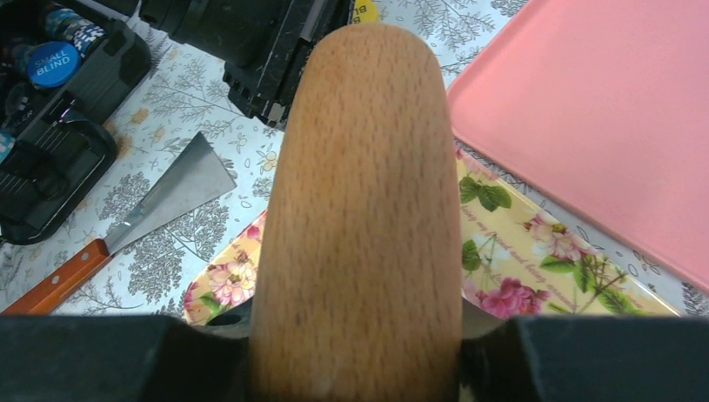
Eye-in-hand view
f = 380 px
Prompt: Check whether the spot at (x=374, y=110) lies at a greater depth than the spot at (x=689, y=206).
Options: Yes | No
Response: No

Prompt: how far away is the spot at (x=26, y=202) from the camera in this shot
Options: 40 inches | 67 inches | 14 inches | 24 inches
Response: 14 inches

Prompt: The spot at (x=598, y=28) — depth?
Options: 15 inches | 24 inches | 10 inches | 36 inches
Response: 10 inches

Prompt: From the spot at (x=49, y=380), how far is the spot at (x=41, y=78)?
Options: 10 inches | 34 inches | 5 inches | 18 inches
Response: 18 inches

